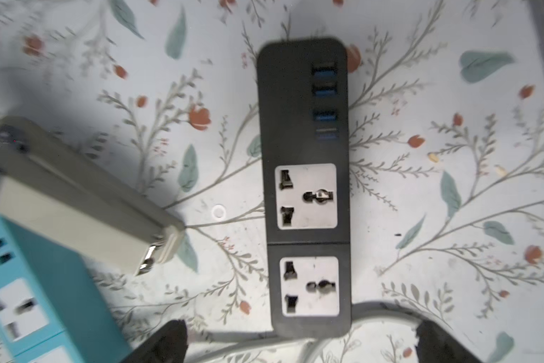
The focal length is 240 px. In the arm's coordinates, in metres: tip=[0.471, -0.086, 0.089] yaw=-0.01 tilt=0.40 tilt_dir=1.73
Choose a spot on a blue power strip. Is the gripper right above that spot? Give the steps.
Blue power strip: at (35, 293)
Going straight down, the gripper lands at: (311, 285)
Gap right in the picture ≈ -0.180 m
Gap up in the picture ≈ -0.013 m
Picture right, in the arm's axes = (cos(yaw), sin(yaw)) = (cos(-0.01), sin(-0.01)) = (1.000, -0.010)
Picture up, in the arm's axes = (-sin(yaw), cos(yaw)) = (0.010, 1.000)
Move = gap right * picture right + gap up * picture up = -0.180 * (1.000, -0.010) + (-0.013) * (0.010, 1.000) = (-0.180, -0.011) m
Goal = tip + move = (0.471, -0.086) + (-0.180, -0.011) = (0.291, -0.097) m
Distance to move = sqrt((-0.180)^2 + (-0.011)^2) = 0.180 m
Lined up (within 0.02 m)? 0.180 >= 0.02, so no
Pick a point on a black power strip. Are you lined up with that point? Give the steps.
Black power strip: at (306, 188)
Going straight down, the gripper lands at: (311, 285)
Gap right in the picture ≈ -0.004 m
Gap up in the picture ≈ 0.053 m
Picture right, in the arm's axes = (cos(yaw), sin(yaw)) = (cos(-0.01), sin(-0.01)) = (1.000, -0.010)
Picture up, in the arm's axes = (-sin(yaw), cos(yaw)) = (0.010, 1.000)
Move = gap right * picture right + gap up * picture up = -0.004 * (1.000, -0.010) + 0.053 * (0.010, 1.000) = (-0.003, 0.053) m
Goal = tip + move = (0.471, -0.086) + (-0.003, 0.053) = (0.468, -0.033) m
Distance to move = sqrt((-0.003)^2 + 0.053^2) = 0.053 m
Lined up (within 0.02 m)? 0.053 >= 0.02, so no
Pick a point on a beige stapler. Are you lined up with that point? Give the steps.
Beige stapler: at (77, 195)
Going straight down, the gripper lands at: (311, 285)
Gap right in the picture ≈ -0.138 m
Gap up in the picture ≈ 0.048 m
Picture right, in the arm's axes = (cos(yaw), sin(yaw)) = (cos(-0.01), sin(-0.01)) = (1.000, -0.010)
Picture up, in the arm's axes = (-sin(yaw), cos(yaw)) = (0.010, 1.000)
Move = gap right * picture right + gap up * picture up = -0.138 * (1.000, -0.010) + 0.048 * (0.010, 1.000) = (-0.138, 0.049) m
Goal = tip + move = (0.471, -0.086) + (-0.138, 0.049) = (0.333, -0.037) m
Distance to move = sqrt((-0.138)^2 + 0.049^2) = 0.146 m
Lined up (within 0.02 m)? 0.146 >= 0.02, so no
